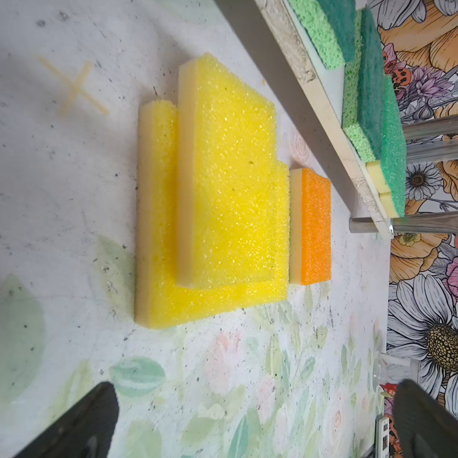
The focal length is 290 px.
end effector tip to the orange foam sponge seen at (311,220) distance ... 9 inches
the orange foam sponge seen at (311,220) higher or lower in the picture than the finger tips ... higher
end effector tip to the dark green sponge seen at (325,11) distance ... 8 inches
